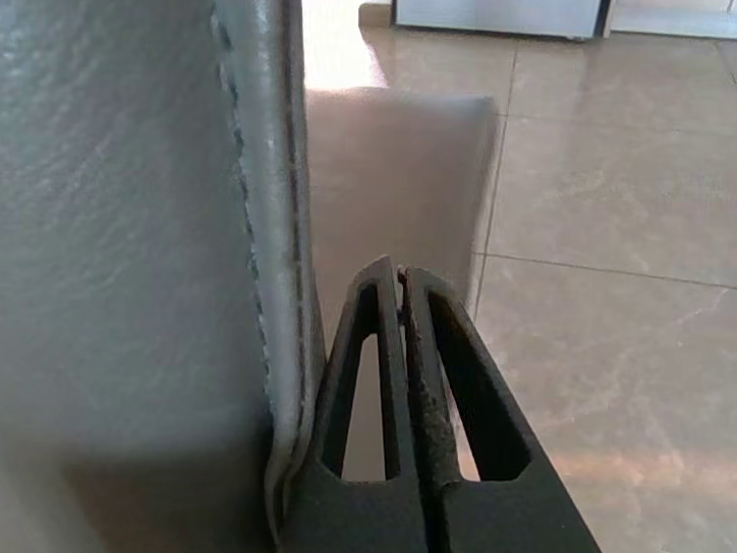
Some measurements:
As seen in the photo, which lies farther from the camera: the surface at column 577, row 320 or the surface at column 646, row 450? the surface at column 577, row 320
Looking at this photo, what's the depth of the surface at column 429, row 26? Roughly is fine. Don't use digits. two hundred sixteen centimetres
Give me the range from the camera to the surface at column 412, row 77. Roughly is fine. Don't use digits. one hundred eighty-five centimetres
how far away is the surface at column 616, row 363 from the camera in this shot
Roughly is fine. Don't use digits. one hundred seven centimetres
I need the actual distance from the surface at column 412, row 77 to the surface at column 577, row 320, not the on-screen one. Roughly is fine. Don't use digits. ninety-seven centimetres
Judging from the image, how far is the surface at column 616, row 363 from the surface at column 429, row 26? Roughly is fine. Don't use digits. one hundred forty-six centimetres
